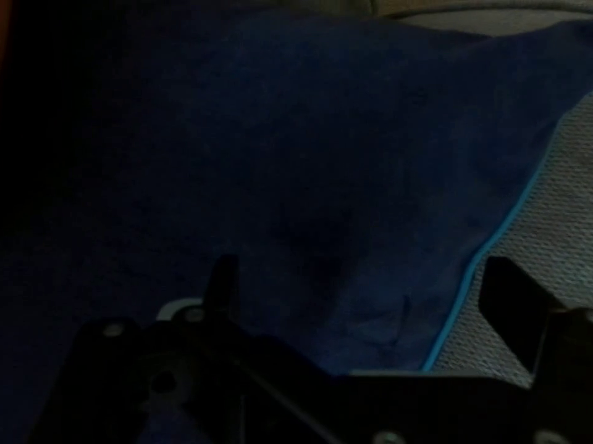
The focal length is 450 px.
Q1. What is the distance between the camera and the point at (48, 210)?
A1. around 8.3 inches

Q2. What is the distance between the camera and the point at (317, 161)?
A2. around 8.2 inches

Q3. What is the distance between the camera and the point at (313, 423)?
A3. around 2.9 inches

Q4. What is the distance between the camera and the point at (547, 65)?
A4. around 7.9 inches

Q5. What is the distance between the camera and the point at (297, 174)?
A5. around 8.2 inches

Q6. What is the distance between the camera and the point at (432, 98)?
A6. around 8.1 inches

